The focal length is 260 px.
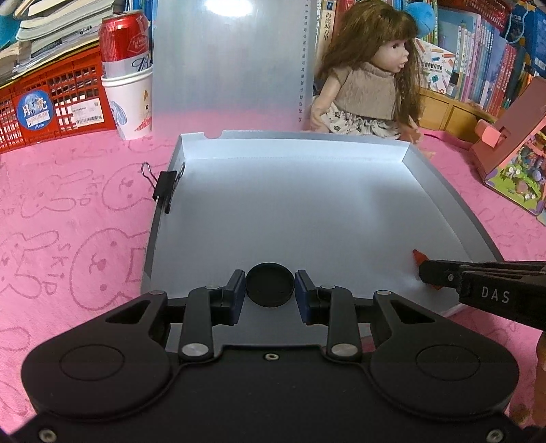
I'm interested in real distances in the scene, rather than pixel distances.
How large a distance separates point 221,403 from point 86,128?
1.464 ft

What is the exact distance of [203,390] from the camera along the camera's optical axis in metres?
0.045

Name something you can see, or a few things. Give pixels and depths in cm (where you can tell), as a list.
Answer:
- doll [369, 78]: 30.1 cm
- paper cup [129, 79]: 24.5 cm
- red basket [51, 102]
- grey open box [454, 204]: 23.2 cm
- round black cap [270, 285]: 16.2 cm
- pink toy house [512, 143]

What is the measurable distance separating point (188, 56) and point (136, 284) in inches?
11.14

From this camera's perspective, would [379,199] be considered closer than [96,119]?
Yes

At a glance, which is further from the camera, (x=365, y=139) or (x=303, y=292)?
(x=365, y=139)

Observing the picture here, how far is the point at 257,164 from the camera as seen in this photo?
0.269 m

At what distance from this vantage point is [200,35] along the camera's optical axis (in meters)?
0.265

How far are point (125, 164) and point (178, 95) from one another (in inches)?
4.47

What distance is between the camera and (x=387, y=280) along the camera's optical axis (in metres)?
0.183

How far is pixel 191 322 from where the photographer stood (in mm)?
72

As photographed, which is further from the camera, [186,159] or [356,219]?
[186,159]

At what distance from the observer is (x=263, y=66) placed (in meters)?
0.297

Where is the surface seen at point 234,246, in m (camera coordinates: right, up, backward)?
(-0.028, -0.024, -0.193)

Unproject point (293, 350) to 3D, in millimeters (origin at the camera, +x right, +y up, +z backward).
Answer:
(6, -36, -61)

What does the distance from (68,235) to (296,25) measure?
14.46 inches

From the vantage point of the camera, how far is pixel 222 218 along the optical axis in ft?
0.695

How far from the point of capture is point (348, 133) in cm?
36.0
